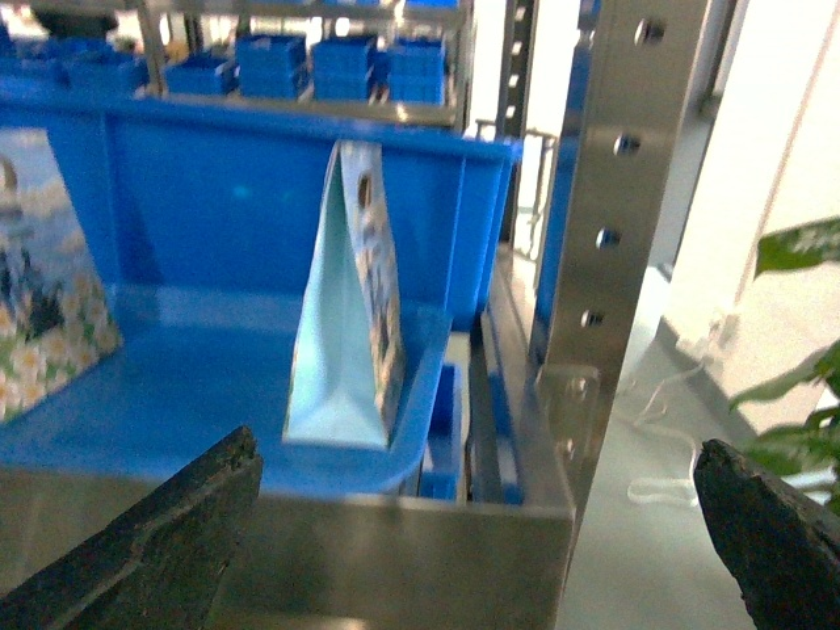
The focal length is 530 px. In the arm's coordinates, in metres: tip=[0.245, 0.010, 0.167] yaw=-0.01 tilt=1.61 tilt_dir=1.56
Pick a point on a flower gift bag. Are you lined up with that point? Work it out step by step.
Flower gift bag: at (57, 322)
Where the gripper would land, going straight down: below the picture
Gap right in the picture: about -0.252 m
Gap up in the picture: about 0.220 m
Picture right, in the arm's axes = (cos(yaw), sin(yaw)) = (cos(-0.01), sin(-0.01)) = (1.000, -0.010)
Picture up, in the arm's axes = (-sin(yaw), cos(yaw)) = (0.010, 1.000)
Move = gap right * picture right + gap up * picture up = -0.252 * (1.000, -0.010) + 0.220 * (0.010, 1.000) = (-0.250, 0.223) m
Goal = tip + move = (0.245, 0.010) + (-0.250, 0.223) = (-0.005, 0.233) m
Distance to move = sqrt((-0.250)^2 + 0.223^2) = 0.335 m
Lined up (within 0.02 m)? 0.335 >= 0.02, so no
